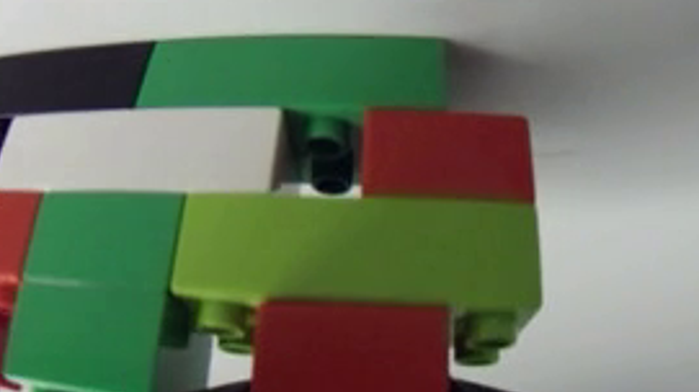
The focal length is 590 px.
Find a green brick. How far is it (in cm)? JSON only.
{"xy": [388, 251], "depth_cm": 12.6}
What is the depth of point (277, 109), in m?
0.139
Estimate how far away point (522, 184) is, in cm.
12.8
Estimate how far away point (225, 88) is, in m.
0.142
